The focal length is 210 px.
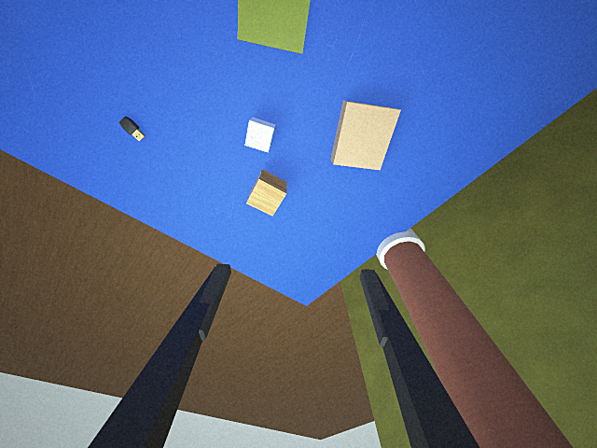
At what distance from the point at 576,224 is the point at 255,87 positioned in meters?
0.584

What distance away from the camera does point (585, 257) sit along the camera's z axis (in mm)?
347

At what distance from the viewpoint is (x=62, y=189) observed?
1.348 metres

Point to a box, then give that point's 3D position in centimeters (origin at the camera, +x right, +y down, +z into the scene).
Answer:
(363, 134), at (8.9, -12.3, 29.4)

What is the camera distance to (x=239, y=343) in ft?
7.877

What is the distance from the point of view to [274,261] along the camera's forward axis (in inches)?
17.96

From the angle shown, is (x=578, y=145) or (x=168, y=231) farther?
(x=578, y=145)

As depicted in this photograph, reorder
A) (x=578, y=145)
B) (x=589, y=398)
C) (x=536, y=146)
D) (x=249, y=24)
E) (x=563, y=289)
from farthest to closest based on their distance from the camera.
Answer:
1. (x=536, y=146)
2. (x=578, y=145)
3. (x=563, y=289)
4. (x=589, y=398)
5. (x=249, y=24)

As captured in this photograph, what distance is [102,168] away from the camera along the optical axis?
338 millimetres

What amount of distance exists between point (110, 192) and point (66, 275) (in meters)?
2.171

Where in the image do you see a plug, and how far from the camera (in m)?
(131,128), 0.300 m

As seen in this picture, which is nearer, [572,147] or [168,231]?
[168,231]

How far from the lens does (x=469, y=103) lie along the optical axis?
301 millimetres

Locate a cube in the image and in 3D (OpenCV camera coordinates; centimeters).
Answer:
[259,134], at (-5.2, -11.9, 28.6)

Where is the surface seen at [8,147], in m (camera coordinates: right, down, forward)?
(-0.430, -0.113, 0.317)

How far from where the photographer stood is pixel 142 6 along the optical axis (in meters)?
0.239

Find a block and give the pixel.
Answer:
[267,192]

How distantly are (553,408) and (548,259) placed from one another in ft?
0.747

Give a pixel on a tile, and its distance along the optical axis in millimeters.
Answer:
(273, 22), 247 millimeters

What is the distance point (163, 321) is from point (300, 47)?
259.8 cm

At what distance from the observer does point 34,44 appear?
25.5cm

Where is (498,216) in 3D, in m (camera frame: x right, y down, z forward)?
(0.451, -0.018, 0.482)
